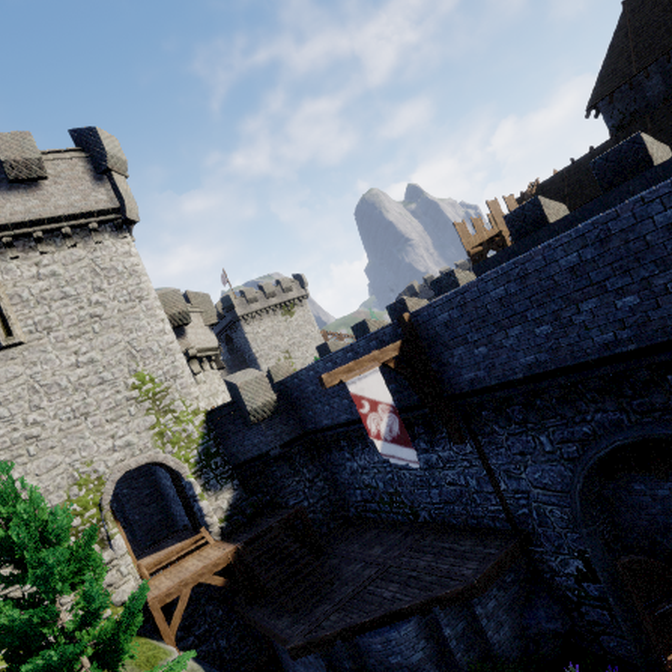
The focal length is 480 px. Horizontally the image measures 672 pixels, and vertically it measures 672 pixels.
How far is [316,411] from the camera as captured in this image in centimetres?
1972

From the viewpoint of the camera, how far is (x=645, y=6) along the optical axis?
31515mm

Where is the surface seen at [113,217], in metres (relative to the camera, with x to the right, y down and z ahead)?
(-9.22, -4.88, 20.81)

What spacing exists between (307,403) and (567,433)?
1119 centimetres

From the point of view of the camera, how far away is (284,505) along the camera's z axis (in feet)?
65.0

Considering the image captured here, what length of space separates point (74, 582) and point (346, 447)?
35.7 feet

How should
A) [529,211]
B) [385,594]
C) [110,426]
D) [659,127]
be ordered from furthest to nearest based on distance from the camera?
[659,127] > [110,426] > [529,211] > [385,594]

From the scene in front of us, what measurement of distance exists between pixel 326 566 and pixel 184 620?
5.60 meters

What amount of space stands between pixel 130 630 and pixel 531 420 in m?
11.0

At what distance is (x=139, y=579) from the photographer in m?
17.6

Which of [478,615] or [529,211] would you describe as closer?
[478,615]

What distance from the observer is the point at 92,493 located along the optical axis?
17.9m

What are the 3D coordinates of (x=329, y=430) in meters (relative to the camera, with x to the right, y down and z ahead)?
(-0.19, 3.95, 19.64)

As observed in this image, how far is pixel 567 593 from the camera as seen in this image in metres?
12.7

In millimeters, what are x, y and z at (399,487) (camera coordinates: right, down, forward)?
(2400, 5706, 17576)

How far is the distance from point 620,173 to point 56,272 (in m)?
19.6

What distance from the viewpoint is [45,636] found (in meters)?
9.90

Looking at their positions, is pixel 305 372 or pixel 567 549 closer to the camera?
pixel 567 549

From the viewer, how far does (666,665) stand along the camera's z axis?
34.8ft

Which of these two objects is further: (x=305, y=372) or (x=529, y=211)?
(x=305, y=372)

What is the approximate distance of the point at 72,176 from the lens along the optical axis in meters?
20.4

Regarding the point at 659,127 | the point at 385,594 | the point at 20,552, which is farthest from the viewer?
the point at 659,127

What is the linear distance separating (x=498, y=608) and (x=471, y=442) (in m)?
4.45
